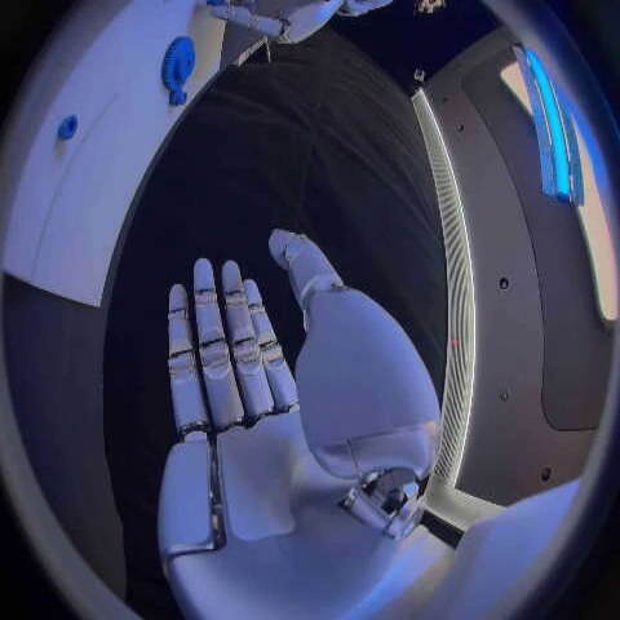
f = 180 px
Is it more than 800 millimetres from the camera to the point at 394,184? yes
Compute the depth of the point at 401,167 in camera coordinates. Depth: 110.4 centimetres.
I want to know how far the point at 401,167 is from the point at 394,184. Approximately 24.1 centimetres.
